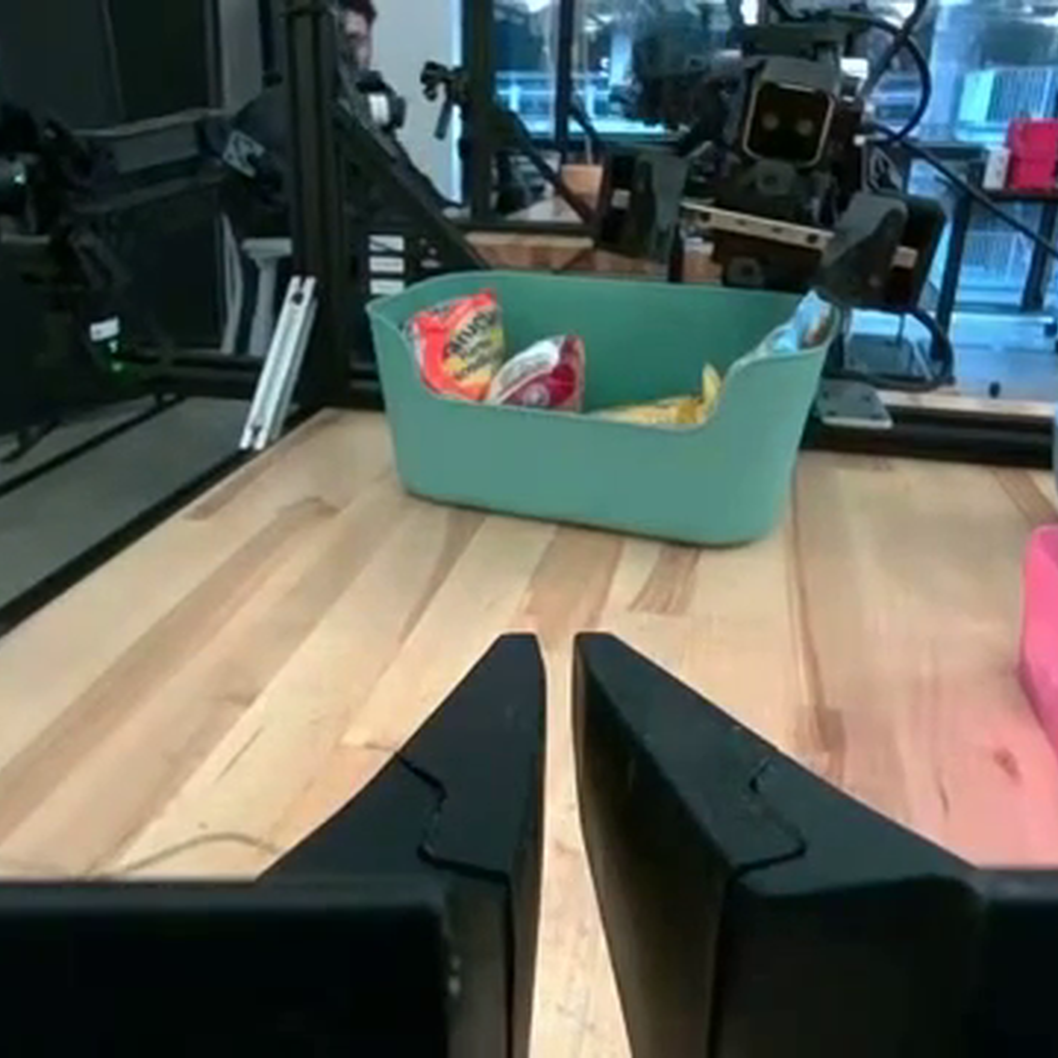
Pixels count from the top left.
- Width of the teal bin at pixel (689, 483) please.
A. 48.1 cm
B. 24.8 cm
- B
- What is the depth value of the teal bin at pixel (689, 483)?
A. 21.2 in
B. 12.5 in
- A
